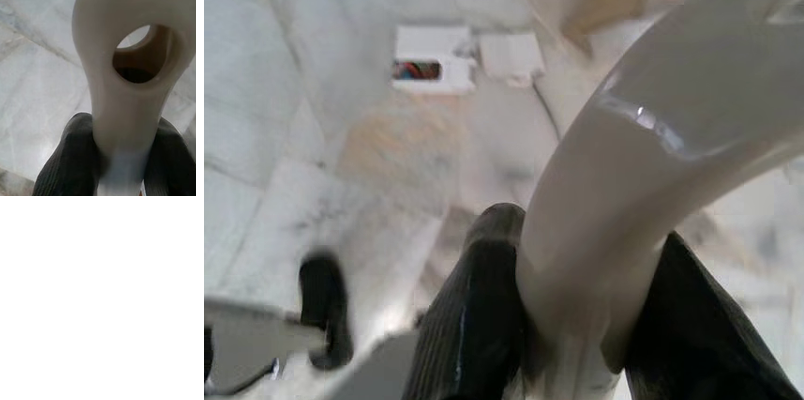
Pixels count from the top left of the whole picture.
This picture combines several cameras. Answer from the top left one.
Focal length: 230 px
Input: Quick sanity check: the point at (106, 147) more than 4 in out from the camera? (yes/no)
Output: no
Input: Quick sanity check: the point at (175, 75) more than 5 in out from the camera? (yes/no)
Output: no
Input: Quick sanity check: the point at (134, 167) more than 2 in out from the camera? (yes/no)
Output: yes
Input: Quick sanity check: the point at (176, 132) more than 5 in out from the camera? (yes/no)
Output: no
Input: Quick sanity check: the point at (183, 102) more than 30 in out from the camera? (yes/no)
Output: no
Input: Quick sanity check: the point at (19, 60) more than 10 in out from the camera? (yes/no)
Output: yes
